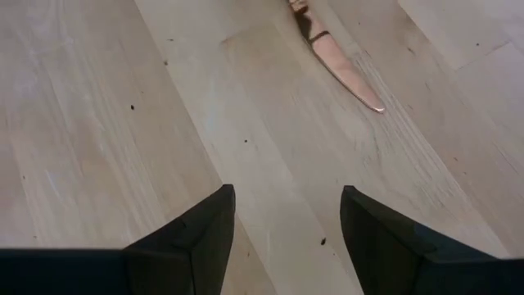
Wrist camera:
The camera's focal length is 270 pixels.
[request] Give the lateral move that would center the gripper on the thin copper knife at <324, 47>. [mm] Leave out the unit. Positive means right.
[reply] +37
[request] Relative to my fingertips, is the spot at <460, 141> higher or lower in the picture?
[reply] higher
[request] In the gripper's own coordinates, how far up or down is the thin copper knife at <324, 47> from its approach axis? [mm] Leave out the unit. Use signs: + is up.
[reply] +57
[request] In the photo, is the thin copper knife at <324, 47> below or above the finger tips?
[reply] above
